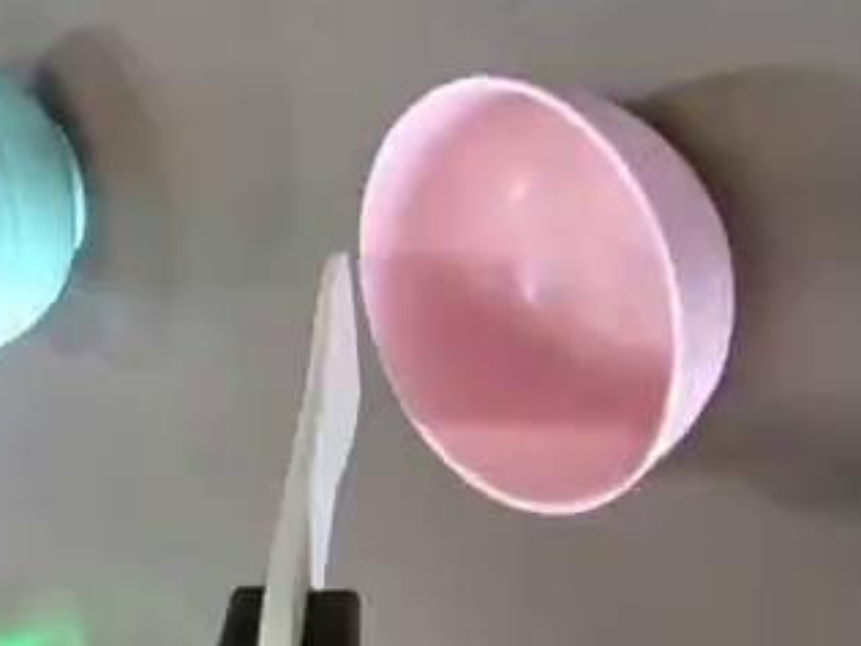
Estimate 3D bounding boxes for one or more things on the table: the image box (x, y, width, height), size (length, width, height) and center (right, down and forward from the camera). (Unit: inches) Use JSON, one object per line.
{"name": "pink bowl", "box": [360, 76, 373, 439], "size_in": [4.6, 4.5, 2.3], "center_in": [1.6, -0.5, 12.0]}

